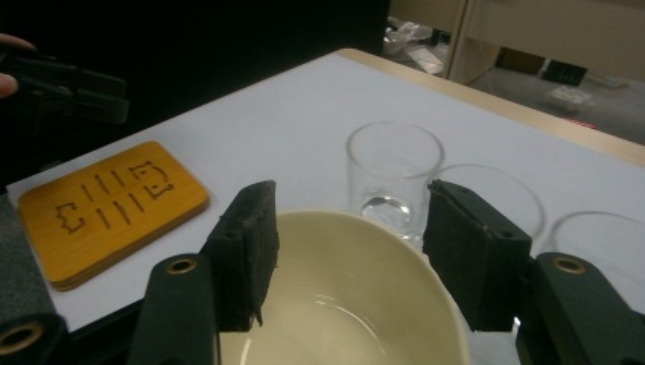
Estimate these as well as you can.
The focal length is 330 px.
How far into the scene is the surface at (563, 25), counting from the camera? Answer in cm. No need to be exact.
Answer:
It's about 132 centimetres away.
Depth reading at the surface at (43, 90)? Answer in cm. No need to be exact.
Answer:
About 26 centimetres from the camera.
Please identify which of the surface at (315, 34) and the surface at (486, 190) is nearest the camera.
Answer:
It looks like the surface at (486, 190) is nearer.
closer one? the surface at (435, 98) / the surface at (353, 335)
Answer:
That's the surface at (353, 335).
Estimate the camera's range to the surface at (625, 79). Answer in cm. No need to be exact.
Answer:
Looks like 196 centimetres.
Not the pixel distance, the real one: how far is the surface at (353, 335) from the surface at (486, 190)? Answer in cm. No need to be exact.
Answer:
About 14 centimetres.
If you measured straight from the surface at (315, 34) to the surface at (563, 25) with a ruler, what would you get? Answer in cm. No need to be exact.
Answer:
They're about 101 centimetres apart.
